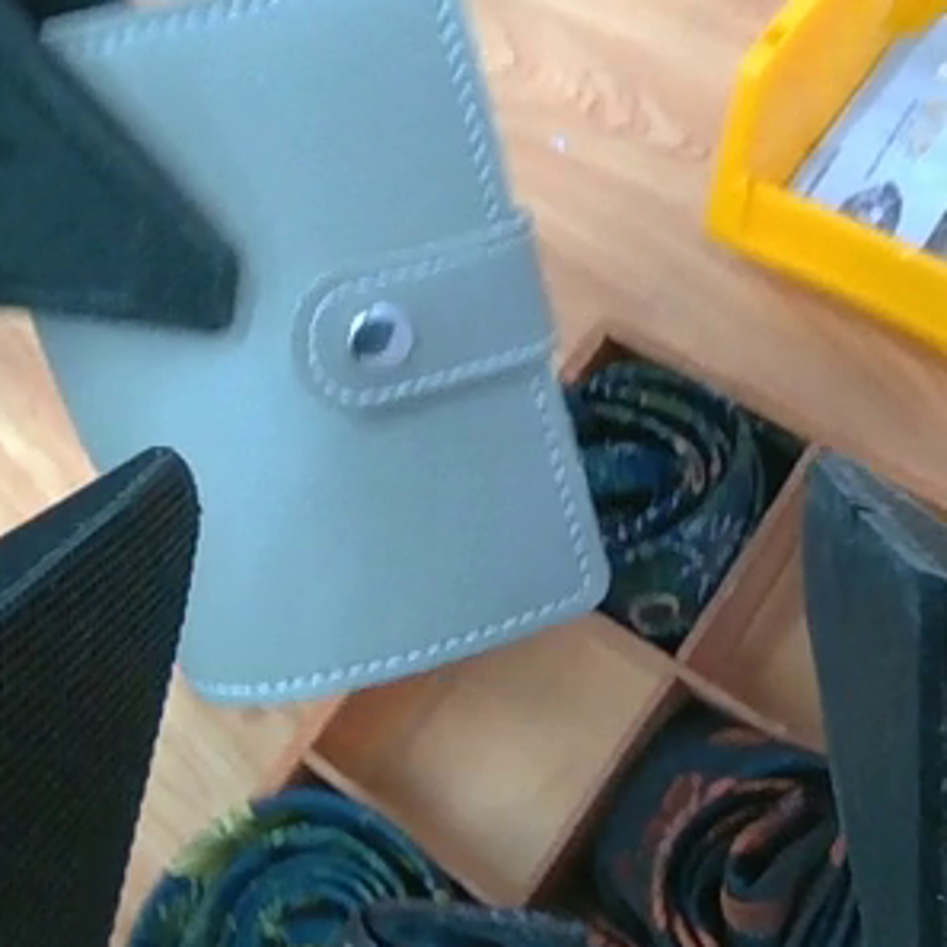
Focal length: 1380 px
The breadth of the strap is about 0.021m.
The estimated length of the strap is 0.037m.
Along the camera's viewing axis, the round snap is 0.199m out.
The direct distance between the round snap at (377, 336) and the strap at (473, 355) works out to 0.014m.
